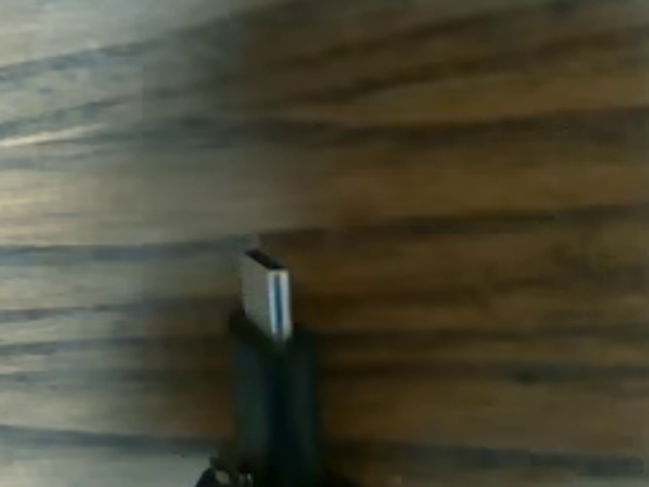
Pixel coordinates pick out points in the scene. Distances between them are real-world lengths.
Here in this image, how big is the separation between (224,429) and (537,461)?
0.115 feet

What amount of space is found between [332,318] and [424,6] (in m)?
0.03

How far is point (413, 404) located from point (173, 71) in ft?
0.15

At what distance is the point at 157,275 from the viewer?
0.320 ft

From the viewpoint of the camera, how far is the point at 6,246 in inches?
3.89

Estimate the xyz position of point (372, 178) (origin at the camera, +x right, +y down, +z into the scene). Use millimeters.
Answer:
(5, -7, 91)

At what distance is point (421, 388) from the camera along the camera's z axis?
0.10m

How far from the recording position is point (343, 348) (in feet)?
0.32

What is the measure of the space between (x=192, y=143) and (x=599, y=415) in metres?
0.05

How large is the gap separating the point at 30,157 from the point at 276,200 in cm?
2.8

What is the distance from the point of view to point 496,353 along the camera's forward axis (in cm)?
9.5

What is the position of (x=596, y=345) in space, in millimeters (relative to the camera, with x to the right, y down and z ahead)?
(29, 11, 93)

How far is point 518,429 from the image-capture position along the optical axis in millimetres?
97

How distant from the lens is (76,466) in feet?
0.34

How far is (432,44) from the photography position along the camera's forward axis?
0.09 m

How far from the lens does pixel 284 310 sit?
92 mm

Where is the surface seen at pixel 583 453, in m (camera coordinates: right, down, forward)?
(0.028, 0.023, 0.097)
